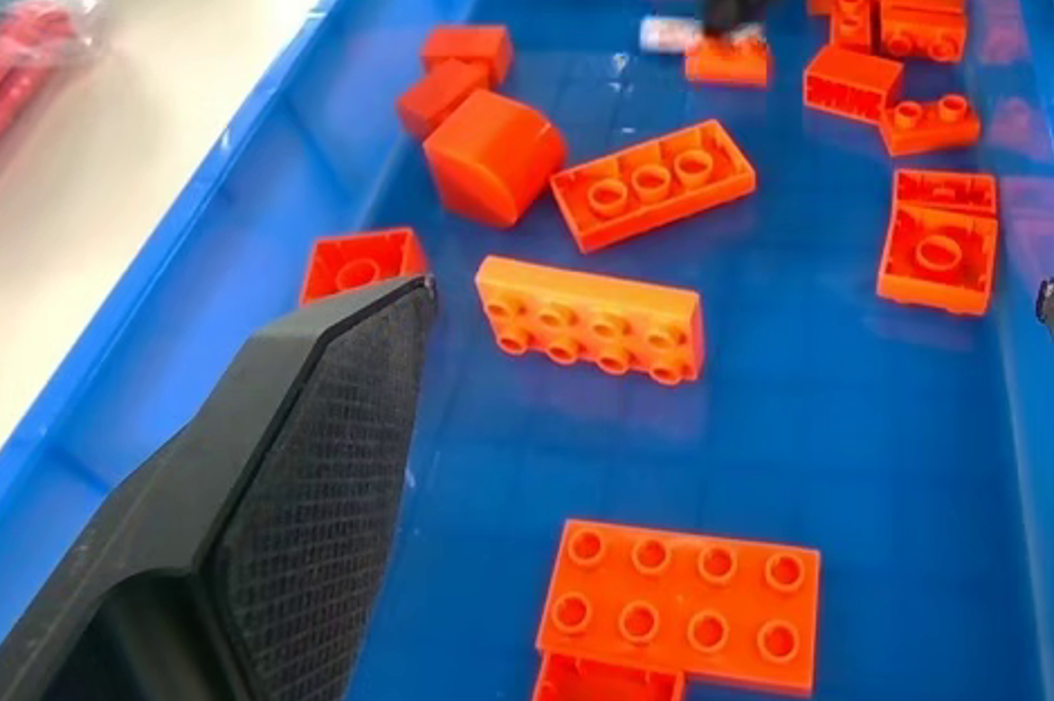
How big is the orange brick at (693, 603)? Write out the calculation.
Physical size ≈ 5.9 cm
Endpoints: (550, 580), (814, 624)
Size in pixels = √((814 - 550)² + (624 - 580)²) = 268 px
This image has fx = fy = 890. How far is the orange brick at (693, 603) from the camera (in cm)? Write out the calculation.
Distance = focal length · physical size / size in pixels = 890 · 5.9 / 268 = 19.6 cm
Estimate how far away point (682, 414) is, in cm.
23.7
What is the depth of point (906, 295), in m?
0.24
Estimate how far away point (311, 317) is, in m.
0.08
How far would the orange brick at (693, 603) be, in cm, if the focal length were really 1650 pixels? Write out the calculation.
Distance = focal length · physical size / size in pixels = 1650 · 5.9 / 268 = 36.3 cm
